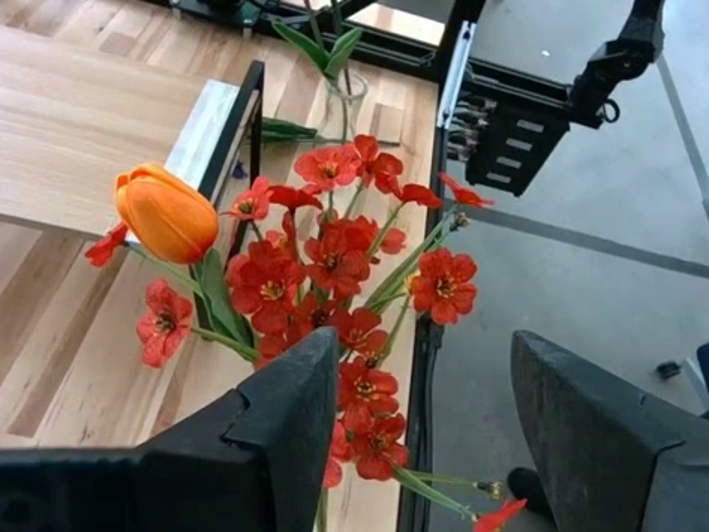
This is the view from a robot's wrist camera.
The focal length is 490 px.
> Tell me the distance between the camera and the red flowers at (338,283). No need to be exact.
roughly 10 inches
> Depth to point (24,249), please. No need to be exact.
roughly 20 inches
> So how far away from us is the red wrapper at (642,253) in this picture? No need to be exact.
no red wrapper in this image
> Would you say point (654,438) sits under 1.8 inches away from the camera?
no
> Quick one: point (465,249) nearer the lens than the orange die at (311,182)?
no orange die in view
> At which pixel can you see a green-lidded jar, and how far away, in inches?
not in the image
